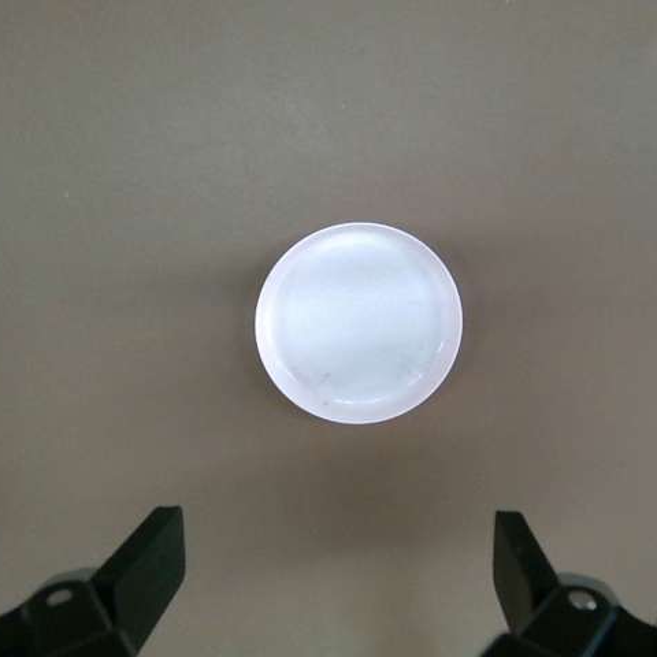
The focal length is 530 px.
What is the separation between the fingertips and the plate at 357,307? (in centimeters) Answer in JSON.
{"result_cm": 33.2}
